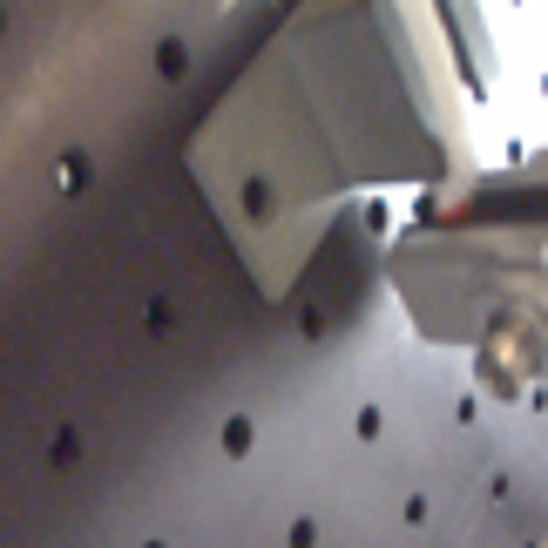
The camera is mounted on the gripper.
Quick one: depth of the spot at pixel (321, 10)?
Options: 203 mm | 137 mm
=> 137 mm
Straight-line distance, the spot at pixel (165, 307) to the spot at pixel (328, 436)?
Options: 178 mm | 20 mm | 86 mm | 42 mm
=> 42 mm
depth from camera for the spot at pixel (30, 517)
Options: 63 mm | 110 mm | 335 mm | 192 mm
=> 110 mm
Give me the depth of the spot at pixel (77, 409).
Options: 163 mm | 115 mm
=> 115 mm
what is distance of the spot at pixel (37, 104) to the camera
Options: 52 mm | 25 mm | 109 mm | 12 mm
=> 109 mm
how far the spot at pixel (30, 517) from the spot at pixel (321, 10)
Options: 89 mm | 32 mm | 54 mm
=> 89 mm
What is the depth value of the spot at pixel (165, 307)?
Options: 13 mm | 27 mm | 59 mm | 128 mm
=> 128 mm
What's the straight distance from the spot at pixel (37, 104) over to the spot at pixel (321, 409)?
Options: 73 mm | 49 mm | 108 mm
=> 73 mm
